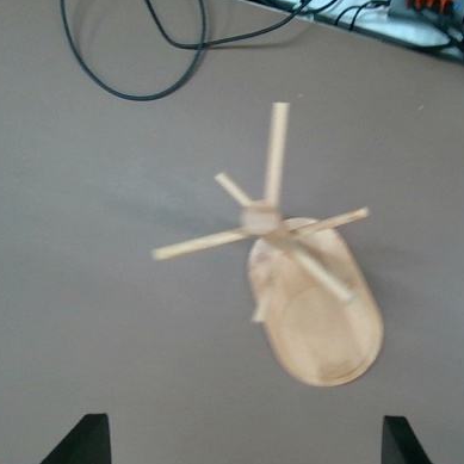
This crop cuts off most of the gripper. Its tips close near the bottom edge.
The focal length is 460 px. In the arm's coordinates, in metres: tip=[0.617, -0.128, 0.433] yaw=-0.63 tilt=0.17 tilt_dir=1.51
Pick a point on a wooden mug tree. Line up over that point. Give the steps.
Wooden mug tree: pixel (316, 310)
Where the gripper would land: (298, 333)
Gap right in the image ~ 0.024 m
Gap up in the image ~ 0.028 m
Image right, in the arm's axes = (cos(yaw), sin(yaw)) = (cos(-0.63), sin(-0.63)) = (0.808, -0.589)
Image up, in the arm's axes = (-sin(yaw), cos(yaw)) = (0.589, 0.808)
Move = gap right * image right + gap up * image up = 0.024 * (0.808, -0.589) + 0.028 * (0.589, 0.808) = (0.036, 0.008) m
Target = tip + move = (0.617, -0.128) + (0.036, 0.008) = (0.653, -0.120) m
Length of the move = sqrt(0.036**2 + 0.008**2) = 0.037 m
Lined up to begin with (within 0.02 m)? 0.037 >= 0.02, so no
